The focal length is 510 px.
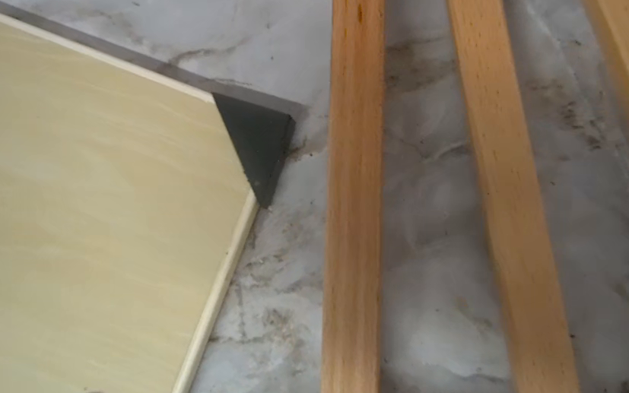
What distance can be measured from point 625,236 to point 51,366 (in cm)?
21.5

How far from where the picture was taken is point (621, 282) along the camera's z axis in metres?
0.18

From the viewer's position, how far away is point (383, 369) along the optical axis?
18.9cm

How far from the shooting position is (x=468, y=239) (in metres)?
0.19

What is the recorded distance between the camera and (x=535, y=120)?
0.614 ft

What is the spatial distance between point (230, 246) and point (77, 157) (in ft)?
0.24

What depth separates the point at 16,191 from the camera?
0.22 meters

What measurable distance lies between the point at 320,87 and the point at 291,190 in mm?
40

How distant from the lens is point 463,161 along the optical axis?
191 millimetres

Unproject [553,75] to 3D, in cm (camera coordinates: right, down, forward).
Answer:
(9.3, -4.4, 18.7)

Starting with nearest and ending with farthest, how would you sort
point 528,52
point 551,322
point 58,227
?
point 551,322 < point 528,52 < point 58,227

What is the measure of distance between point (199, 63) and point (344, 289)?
106 mm

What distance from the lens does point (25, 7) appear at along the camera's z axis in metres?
0.23

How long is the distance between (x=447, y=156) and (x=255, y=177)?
0.239 feet

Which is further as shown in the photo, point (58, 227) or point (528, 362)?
point (58, 227)

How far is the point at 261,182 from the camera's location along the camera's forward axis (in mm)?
194

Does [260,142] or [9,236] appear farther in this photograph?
[9,236]

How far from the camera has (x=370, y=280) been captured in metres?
0.17

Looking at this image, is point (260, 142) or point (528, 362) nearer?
point (528, 362)

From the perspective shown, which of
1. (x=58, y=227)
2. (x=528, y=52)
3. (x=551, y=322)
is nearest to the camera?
(x=551, y=322)

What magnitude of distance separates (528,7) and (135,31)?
0.535 ft

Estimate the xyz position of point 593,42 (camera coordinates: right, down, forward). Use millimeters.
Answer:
(110, -56, 185)

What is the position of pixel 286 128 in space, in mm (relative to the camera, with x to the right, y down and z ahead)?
(-10, -25, 197)
